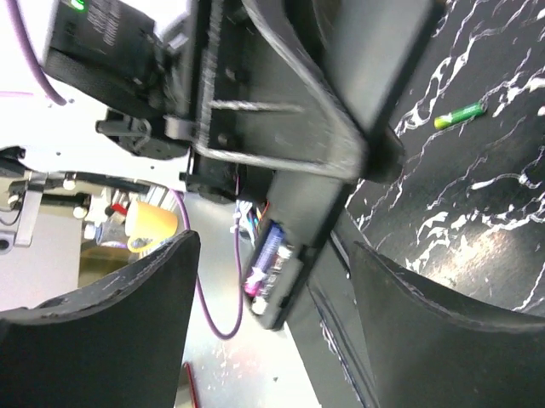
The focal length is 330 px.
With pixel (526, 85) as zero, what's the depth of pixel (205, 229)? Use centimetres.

40.9 cm

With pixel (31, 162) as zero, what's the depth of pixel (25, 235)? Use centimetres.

33.2 cm

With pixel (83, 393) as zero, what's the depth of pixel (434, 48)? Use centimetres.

29.4 cm

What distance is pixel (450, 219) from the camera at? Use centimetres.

31.2 cm

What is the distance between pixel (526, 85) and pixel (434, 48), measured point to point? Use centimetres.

11.0 cm

